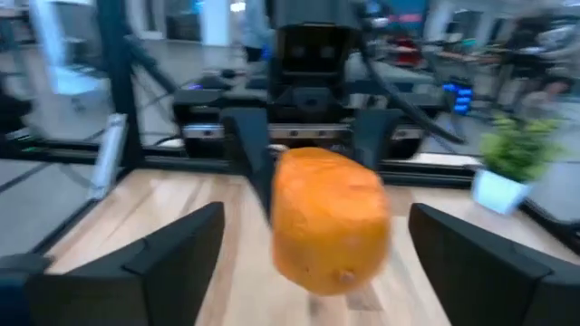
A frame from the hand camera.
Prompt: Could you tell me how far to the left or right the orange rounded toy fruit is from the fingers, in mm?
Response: right by 3 mm

